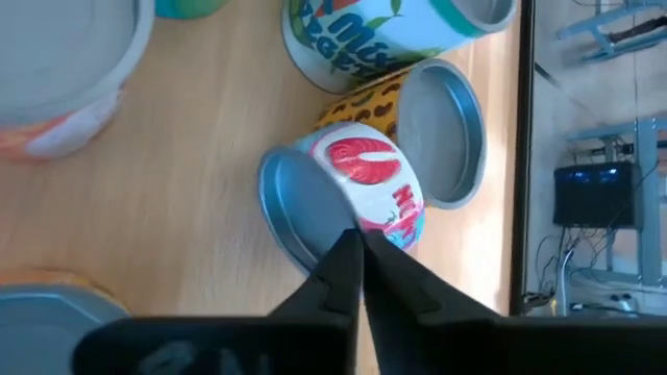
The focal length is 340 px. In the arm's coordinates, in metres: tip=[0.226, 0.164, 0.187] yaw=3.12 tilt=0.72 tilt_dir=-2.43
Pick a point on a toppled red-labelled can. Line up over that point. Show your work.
Toppled red-labelled can: pixel (349, 198)
Going straight down, the gripper lands at: (281, 236)
Error right in the image ≈ -0.011 m, ignoring height (the point only appears right of the landing spot because of the viewpoint)
Error up in the image ≈ 0.015 m
Image right, in the arm's axes = (cos(yaw), sin(yaw)) = (cos(3.12), sin(3.12)) = (-1.000, 0.022)
Image up, in the arm's axes = (-sin(yaw), cos(yaw)) = (-0.022, -1.000)
Move = error right × image right + error up × image up = -0.011 × (-1.000, 0.022) + 0.015 × (-0.022, -1.000) = (0.011, -0.015) m
Goal = tip + move = (0.226, 0.164) + (0.011, -0.015) = (0.237, 0.149) m
Length of the move = √(0.011² + (-0.015)²) = 0.019 m
Already lined up (within 0.02 m)? 0.019 < 0.02, so yes
